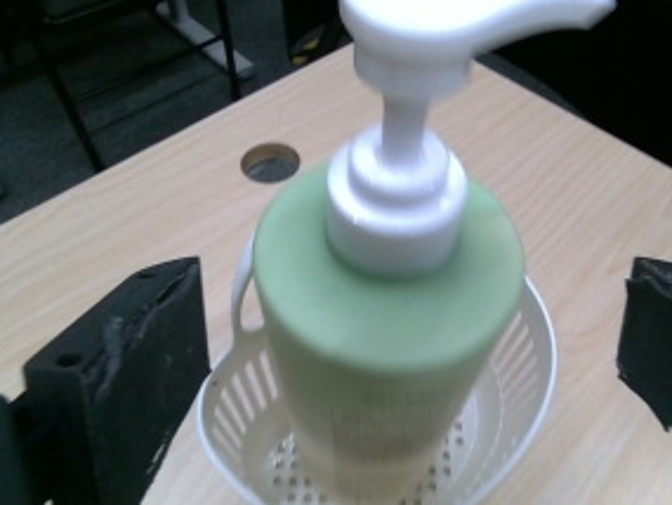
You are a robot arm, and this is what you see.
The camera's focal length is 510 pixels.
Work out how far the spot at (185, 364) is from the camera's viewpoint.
Close to 8.8 centimeters.

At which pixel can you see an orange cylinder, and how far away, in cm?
I'd need a view that shows the orange cylinder, and this one doesn't.

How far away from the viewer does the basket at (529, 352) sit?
The camera is 23.5 centimeters from the basket at (529, 352).

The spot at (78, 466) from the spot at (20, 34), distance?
The distance is about 202.8 centimeters.

